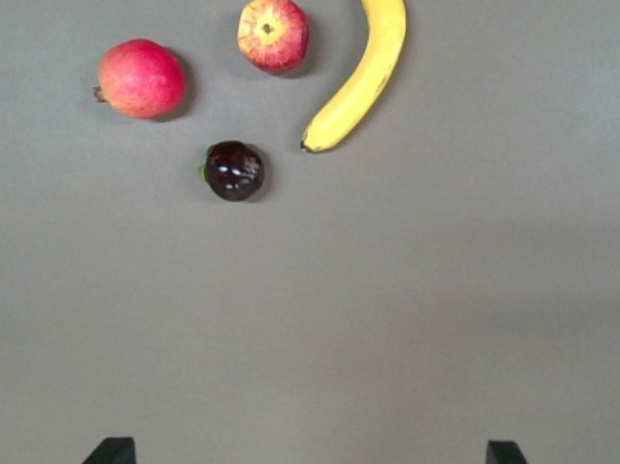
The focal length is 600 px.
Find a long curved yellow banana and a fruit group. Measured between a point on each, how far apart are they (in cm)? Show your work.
Long curved yellow banana: at (348, 106), depth ≈ 58.1 cm
Fruit group: at (140, 75), depth ≈ 55.5 cm
Offset in the image plane ≈ 19.7 cm
Depth offset = 58.1 - 55.5 = 2.6 cm
Total distance = √(offset in the image plane² + depth offset²) = √(19.7² + 2.6²) = 19.9 cm
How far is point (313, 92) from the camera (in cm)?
61.9
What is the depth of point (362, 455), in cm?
68.0
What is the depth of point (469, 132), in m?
0.620
